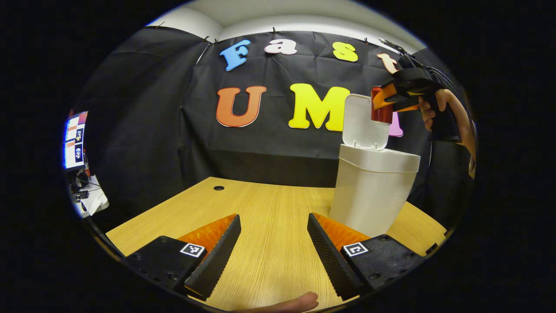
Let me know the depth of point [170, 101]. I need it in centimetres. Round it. about 57 cm
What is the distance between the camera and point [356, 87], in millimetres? about 607 mm
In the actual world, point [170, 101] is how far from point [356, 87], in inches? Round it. about 43 in
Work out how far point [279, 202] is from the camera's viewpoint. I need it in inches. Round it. about 20 in
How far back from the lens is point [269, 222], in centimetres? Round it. about 37 cm
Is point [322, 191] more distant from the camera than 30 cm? yes
